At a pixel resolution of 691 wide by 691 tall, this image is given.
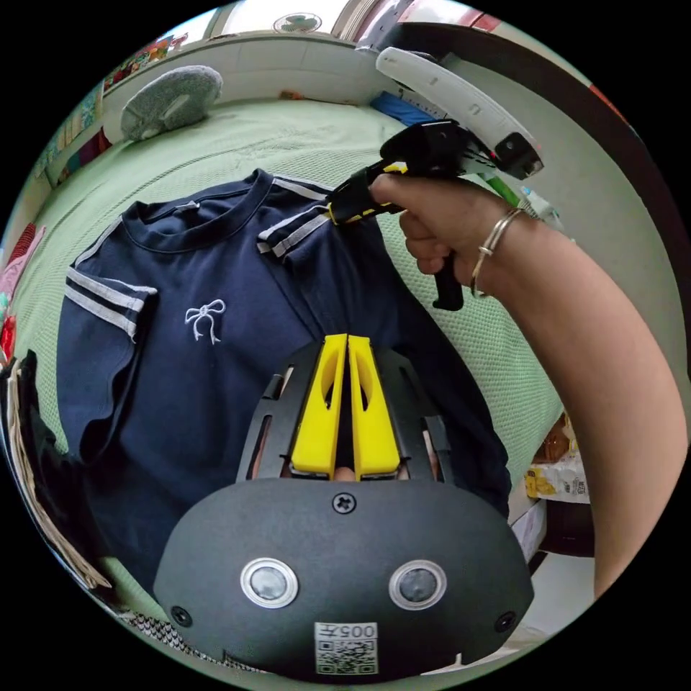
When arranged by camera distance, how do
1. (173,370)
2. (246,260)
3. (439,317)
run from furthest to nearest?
(439,317) > (246,260) > (173,370)

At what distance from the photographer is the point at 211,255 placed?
199 mm

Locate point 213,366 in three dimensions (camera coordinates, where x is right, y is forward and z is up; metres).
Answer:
(-0.134, 0.173, -0.016)

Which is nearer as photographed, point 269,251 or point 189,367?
point 189,367

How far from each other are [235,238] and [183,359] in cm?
16.3

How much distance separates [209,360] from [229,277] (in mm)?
98

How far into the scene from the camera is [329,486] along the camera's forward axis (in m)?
0.053

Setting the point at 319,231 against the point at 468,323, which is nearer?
the point at 319,231

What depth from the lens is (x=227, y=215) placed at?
0.673ft

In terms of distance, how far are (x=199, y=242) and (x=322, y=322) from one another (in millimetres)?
195

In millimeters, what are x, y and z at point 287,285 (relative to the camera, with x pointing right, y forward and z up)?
(-69, 215, 73)

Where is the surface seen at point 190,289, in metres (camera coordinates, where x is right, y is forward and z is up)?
(-0.180, 0.182, 0.068)

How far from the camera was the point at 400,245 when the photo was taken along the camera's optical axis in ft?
0.841

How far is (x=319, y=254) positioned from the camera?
221 millimetres

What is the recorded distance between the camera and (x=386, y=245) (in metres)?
0.254

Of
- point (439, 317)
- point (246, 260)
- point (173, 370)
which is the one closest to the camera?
point (173, 370)

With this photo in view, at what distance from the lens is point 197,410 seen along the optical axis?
159 millimetres

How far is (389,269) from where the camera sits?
0.752ft

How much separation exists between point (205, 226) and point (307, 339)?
20.6 cm

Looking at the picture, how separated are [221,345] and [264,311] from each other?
0.058 m

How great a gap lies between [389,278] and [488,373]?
0.206m

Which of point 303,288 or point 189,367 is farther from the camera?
point 303,288

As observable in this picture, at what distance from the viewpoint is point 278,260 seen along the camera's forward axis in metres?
0.220
